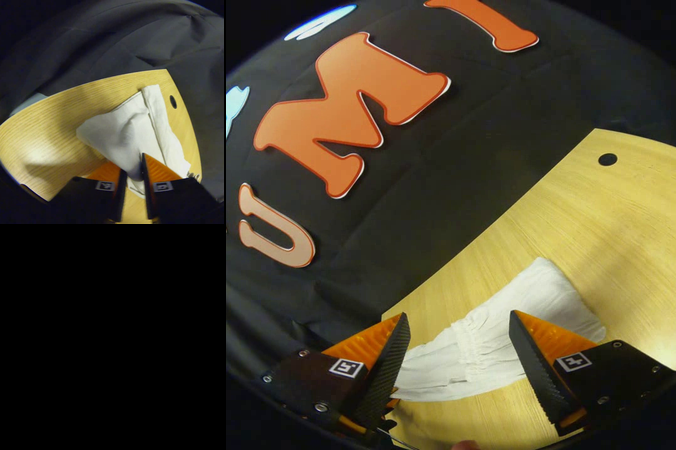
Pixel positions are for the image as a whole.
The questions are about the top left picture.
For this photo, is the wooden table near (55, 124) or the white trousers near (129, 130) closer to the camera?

wooden table

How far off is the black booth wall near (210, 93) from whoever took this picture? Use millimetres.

275

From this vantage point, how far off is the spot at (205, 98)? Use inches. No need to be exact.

12

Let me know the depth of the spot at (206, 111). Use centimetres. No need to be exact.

33

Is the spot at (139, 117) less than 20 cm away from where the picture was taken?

Yes.

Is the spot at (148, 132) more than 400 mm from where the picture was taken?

No.

